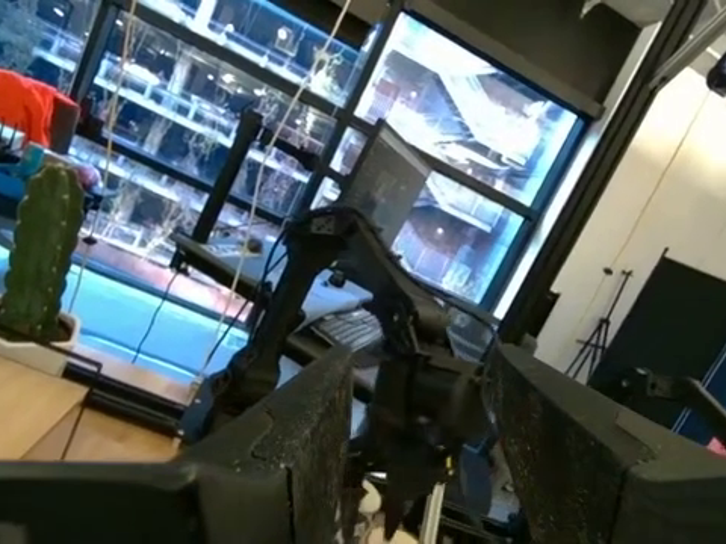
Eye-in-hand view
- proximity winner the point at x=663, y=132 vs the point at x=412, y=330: point at x=412, y=330
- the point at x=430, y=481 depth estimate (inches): 20
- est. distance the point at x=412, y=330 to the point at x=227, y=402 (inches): 15
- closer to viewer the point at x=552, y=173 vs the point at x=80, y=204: point at x=80, y=204
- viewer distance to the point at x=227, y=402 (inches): 31
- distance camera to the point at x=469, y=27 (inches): 131
